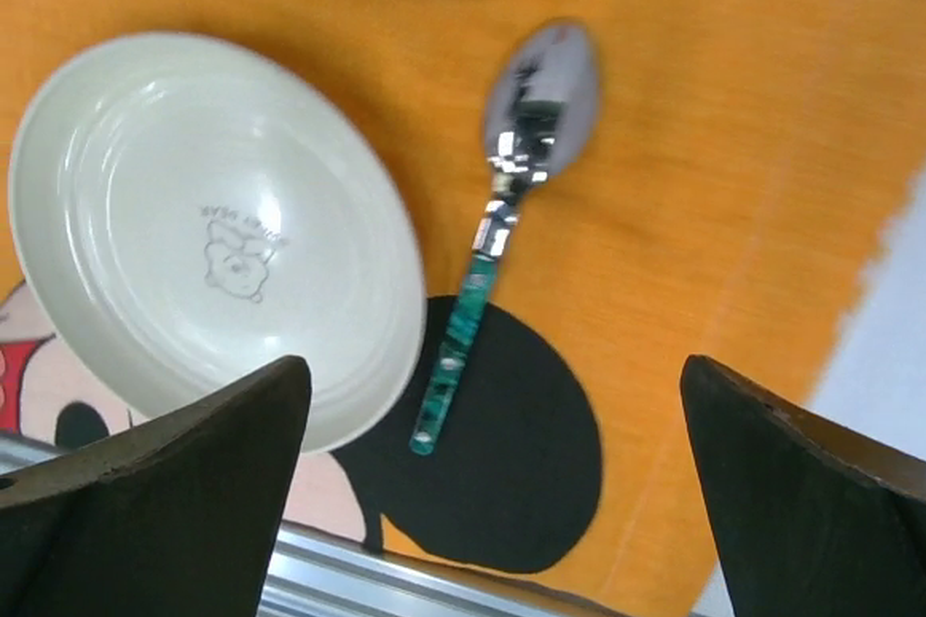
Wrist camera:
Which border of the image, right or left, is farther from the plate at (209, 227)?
Right

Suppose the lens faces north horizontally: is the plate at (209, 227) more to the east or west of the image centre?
West

